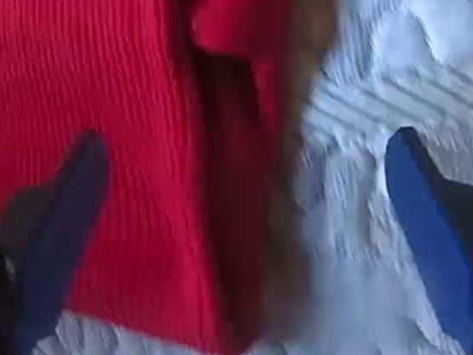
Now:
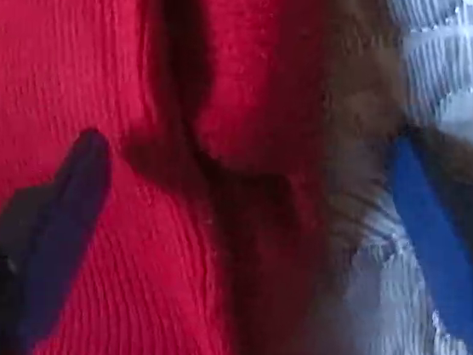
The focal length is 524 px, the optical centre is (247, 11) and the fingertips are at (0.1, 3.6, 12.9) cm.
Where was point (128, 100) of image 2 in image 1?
[139, 14]
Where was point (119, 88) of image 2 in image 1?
[132, 7]
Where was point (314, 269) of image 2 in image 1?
[271, 165]
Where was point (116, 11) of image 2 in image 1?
out of view
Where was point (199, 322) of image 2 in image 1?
[174, 196]
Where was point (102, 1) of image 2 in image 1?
out of view
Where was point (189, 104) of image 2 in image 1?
[188, 17]
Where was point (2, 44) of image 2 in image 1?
out of view
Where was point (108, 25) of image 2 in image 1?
out of view
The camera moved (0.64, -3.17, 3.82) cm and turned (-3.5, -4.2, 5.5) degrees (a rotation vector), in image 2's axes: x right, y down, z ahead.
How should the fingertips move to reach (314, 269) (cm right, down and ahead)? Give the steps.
Same point in image 1: (271, 165)
Lens distortion: too large to triangulate
Estimated depth ≈ 11.9 cm
Right of the camera ≈ 1.7 cm
Down from the camera ≈ 6.5 cm
From the fingertips = (right, down, depth) - fingertips = (1.7, 6.5, 11.9) - (0.1, 3.6, 12.9) = (1.6, 2.9, -1.0) cm
Would the fingertips close on that exact spot? no
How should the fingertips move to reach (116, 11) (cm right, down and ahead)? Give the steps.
Same point in image 1: out of view, so can't triangulate
Estimated depth ≈ 13.2 cm
Right of the camera = (x - centre x) * depth / focal length = (116 - 247) * 13.2 / 524 = -3.3 cm
Down from the camera = (y - centre y) * depth / focal length = (11 - 11) * 13.2 / 524 = 0.0 cm
From the fingertips = (right, down, depth) - fingertips = (-3.3, 0.0, 13.2) - (0.1, 3.6, 12.9) = (-3.4, -3.6, 0.3) cm
Would the fingertips close on that exact spot? no
